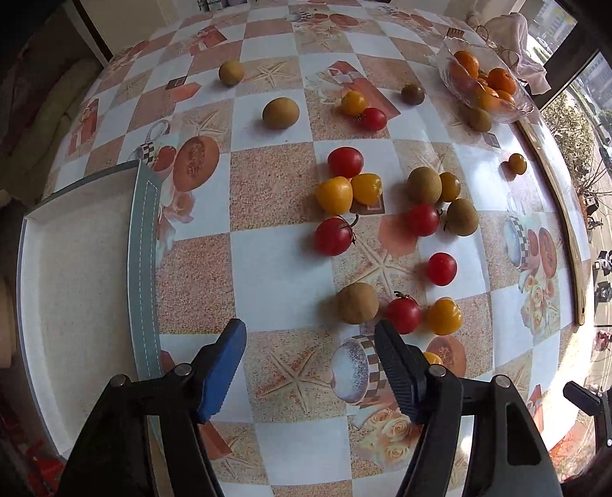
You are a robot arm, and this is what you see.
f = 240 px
The brown fruit at pixel (x=357, y=303) or the point at (x=306, y=153), which one's closer?
=> The brown fruit at pixel (x=357, y=303)
As seen in the photo, which lies farther from the camera: the point at (x=417, y=221) or the point at (x=187, y=132)?
=> The point at (x=187, y=132)
Tell me the distance between the camera and the yellow tomato at pixel (x=444, y=316). Answer in inches.
=> 4.9 inches
Give me the range from the camera to the point at (x=176, y=206). Answer in inches.
=> 6.3 inches
Tell me the distance between the camera and the red tomato at pixel (x=403, y=314). Answer in inches.
=> 5.0 inches
How much distance lies between the brown fruit at pixel (x=357, y=303) and the point at (x=417, y=221), point to point (inches)?
=> 2.6 inches
